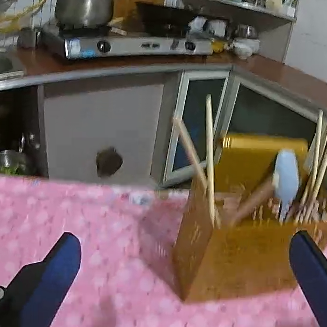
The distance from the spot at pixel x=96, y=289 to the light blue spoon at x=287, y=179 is 0.24 m.
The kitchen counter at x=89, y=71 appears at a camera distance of 0.91 m.
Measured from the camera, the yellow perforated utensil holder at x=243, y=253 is 0.25 m away.
